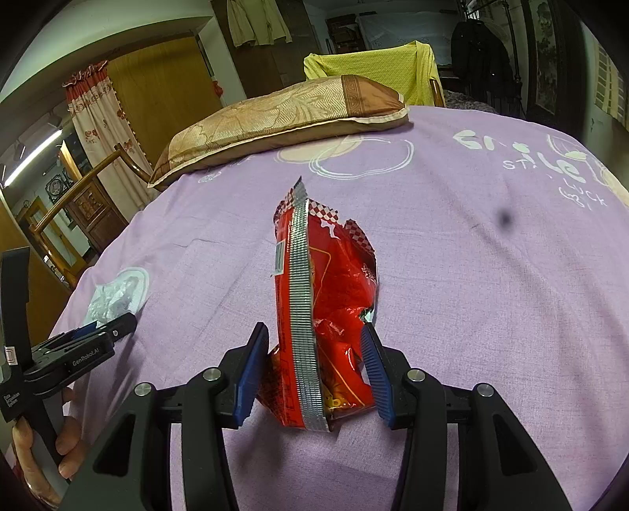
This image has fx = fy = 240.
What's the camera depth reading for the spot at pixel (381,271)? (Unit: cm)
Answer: 16.2 centimeters
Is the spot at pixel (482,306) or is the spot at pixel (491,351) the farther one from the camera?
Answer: the spot at pixel (482,306)
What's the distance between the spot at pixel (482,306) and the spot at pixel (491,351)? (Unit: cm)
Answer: 3.0 centimeters
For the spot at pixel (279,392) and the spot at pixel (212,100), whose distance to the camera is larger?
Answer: the spot at pixel (212,100)
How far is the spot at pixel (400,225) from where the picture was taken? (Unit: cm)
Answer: 18.9 centimeters
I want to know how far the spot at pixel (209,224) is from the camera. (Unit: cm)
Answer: 27.3 centimeters
